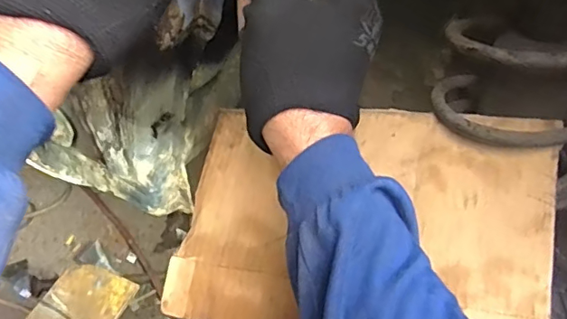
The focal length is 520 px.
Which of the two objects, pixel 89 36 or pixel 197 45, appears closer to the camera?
pixel 89 36

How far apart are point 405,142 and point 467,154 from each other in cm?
5.0

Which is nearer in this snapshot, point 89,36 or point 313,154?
point 89,36

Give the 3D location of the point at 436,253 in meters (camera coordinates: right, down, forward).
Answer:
(0.114, 0.071, 0.384)

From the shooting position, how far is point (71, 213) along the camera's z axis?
47.74 inches

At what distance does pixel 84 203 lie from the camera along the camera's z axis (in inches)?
48.36

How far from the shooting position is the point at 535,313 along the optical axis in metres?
0.348

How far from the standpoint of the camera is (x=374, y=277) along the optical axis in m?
0.271

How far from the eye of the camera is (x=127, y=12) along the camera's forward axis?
0.261m

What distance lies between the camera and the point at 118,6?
258 millimetres

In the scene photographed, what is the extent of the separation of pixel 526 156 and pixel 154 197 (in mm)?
434

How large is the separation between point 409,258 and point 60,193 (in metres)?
1.139

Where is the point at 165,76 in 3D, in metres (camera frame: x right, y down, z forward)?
(-0.106, -0.074, 0.469)

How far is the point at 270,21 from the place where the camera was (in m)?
0.304

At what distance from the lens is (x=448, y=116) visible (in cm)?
40.5

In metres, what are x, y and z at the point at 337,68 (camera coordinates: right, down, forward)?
(0.031, -0.053, 0.301)

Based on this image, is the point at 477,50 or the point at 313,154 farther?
the point at 477,50

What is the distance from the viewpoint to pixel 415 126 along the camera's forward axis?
0.429m

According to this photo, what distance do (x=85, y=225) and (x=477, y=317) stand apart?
1026 millimetres

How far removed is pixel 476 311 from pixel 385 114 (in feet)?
0.572

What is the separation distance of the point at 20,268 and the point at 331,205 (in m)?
1.053

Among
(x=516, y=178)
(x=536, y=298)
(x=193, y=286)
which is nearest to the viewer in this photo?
(x=536, y=298)

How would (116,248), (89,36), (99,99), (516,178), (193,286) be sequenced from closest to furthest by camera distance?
(89,36) → (516,178) → (193,286) → (99,99) → (116,248)
